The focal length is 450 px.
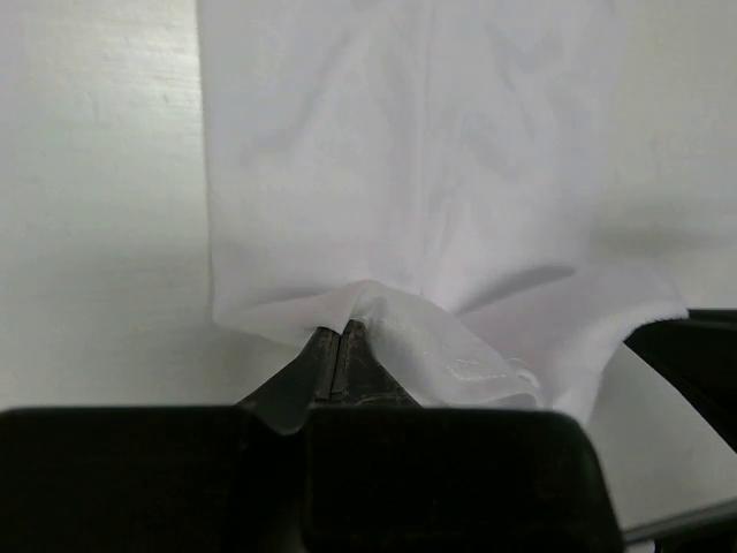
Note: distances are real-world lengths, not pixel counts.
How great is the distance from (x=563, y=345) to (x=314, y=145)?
0.503 ft

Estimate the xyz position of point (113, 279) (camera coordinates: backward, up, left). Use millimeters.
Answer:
(-210, 1, 115)

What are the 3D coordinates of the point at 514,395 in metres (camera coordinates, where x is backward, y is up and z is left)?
(-0.193, -0.049, -0.066)

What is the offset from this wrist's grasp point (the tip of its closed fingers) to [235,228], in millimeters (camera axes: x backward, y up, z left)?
(-72, 42, 55)

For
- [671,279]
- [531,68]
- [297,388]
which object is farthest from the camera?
[671,279]

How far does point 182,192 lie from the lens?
0.692ft

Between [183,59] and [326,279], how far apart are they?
12.2cm

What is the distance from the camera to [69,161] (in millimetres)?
195

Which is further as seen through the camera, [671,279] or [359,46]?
[671,279]

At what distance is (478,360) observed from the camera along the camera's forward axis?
192 mm

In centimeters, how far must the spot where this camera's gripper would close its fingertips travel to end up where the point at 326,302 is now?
9.1

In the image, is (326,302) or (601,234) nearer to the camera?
(326,302)

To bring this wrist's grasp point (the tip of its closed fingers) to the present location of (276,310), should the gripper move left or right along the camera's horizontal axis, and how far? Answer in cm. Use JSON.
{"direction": "left", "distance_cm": 3.8}

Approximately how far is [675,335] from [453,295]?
0.11m

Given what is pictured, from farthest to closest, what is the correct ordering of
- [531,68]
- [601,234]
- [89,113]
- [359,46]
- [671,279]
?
[671,279], [601,234], [531,68], [359,46], [89,113]

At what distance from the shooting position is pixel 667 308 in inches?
7.35

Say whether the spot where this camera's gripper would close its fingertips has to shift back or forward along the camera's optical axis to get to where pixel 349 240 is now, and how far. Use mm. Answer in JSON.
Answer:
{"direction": "forward", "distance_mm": 90}

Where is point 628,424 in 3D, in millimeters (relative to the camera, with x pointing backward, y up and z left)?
(-331, -106, -198)

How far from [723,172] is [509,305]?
7.34 inches

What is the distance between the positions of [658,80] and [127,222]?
0.31 metres

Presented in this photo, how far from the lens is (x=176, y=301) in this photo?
0.725ft

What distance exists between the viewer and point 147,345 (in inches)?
8.71

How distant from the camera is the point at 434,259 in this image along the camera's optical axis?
256 mm

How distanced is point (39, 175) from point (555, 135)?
0.26 m

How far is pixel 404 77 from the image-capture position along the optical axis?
0.23 m

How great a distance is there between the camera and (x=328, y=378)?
0.313 feet

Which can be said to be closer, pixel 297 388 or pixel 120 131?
pixel 297 388
